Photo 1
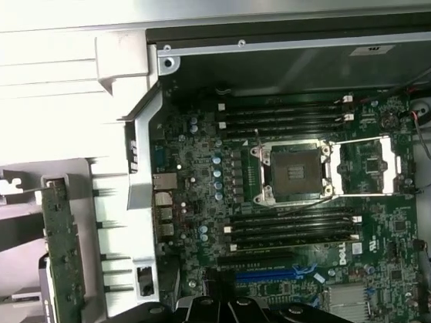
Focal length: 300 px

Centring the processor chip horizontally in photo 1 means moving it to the left.
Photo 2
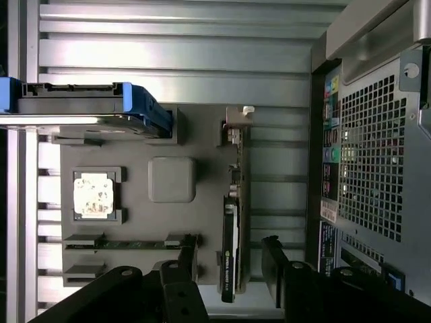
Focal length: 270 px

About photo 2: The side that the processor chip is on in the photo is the left.
